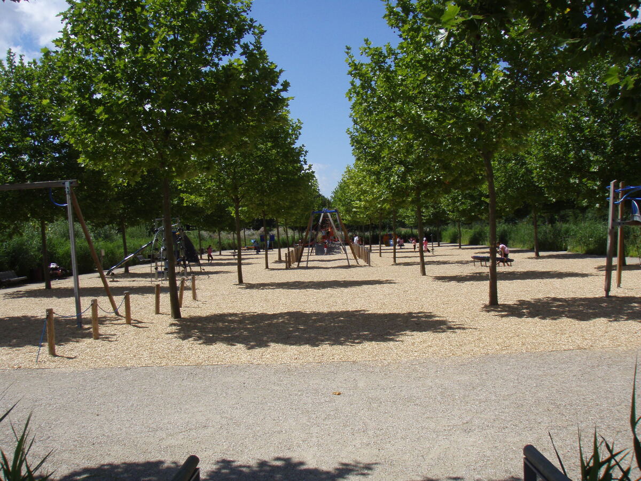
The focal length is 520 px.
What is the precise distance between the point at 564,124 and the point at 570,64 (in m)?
16.0

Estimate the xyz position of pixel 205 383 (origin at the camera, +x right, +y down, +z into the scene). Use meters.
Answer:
(-1.38, 1.73, 6.22)

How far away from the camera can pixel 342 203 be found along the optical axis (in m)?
44.9

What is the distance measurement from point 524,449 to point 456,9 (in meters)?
2.44

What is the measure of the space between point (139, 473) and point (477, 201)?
26443mm

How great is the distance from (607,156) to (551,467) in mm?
17593

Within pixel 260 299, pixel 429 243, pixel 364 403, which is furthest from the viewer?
pixel 429 243

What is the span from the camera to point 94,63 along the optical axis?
9.55m

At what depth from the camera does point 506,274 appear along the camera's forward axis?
1817 centimetres

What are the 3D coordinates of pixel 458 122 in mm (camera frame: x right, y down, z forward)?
(2558, -2201, 9617)

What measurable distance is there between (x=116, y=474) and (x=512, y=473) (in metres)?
2.90

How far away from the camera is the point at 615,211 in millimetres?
12719

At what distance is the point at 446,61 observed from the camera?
10203 millimetres

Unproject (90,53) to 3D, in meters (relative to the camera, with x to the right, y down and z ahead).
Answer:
(-4.32, -3.51, 9.68)

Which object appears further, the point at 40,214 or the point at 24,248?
the point at 24,248

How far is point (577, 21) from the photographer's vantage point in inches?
129

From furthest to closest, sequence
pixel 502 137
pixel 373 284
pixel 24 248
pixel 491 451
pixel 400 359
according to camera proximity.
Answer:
pixel 24 248, pixel 373 284, pixel 502 137, pixel 400 359, pixel 491 451

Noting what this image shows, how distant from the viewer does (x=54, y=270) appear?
2394 cm

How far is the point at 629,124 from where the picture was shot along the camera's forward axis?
1666 centimetres

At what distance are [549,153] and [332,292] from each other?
960 centimetres

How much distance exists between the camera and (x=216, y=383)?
6207 mm

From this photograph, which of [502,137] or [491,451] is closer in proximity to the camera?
[491,451]

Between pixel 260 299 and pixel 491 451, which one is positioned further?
pixel 260 299
